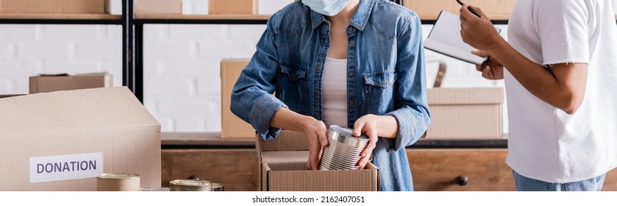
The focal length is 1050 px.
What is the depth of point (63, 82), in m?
4.957
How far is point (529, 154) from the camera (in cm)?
335.0
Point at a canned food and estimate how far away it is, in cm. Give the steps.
Location: (342, 149)
Edges: (326, 169), (353, 135)
Span in the image = √((353 - 326)² + (169 - 135)²) = 43 px
Physical span ≈ 10.6 cm
Distance = focal length · physical span / span in the image = 1050 · 10.6 / 43 = 258.8 cm
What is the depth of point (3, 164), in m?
2.700
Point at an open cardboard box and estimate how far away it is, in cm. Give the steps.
Location: (295, 171)
Edges: (259, 157), (378, 187)
Span in the image = √((378 - 259)² + (187 - 157)²) = 123 px
Physical span ≈ 29.2 cm
Distance = focal length · physical span / span in the image = 1050 · 29.2 / 123 = 249.3 cm
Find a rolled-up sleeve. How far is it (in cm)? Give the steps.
Location: (409, 88)
Edges: (407, 146), (414, 13)
Span in the image = √((414 - 407)² + (146 - 13)²) = 133 px
Physical span ≈ 42.0 cm
Distance = focal length · physical span / span in the image = 1050 · 42.0 / 133 = 331.6 cm
